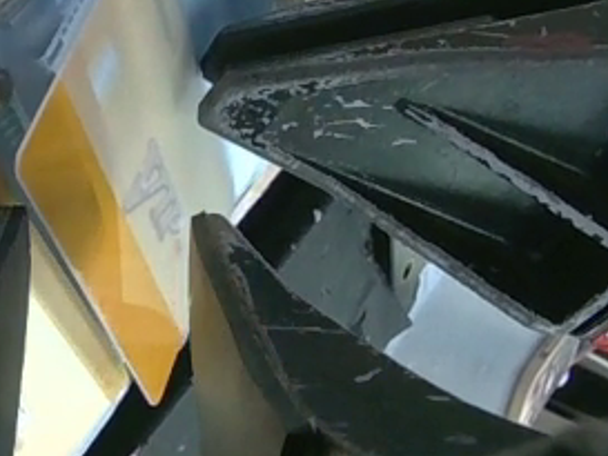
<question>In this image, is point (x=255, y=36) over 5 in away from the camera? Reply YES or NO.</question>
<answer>YES</answer>
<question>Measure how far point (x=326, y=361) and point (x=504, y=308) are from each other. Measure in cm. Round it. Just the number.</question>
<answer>11</answer>
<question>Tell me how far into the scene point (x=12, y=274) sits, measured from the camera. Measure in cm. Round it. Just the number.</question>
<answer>13</answer>
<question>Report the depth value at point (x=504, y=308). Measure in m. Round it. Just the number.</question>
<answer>0.20</answer>
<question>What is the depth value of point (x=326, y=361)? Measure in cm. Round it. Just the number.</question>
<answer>9</answer>
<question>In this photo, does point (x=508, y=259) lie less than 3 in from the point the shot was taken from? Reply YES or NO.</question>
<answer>NO</answer>
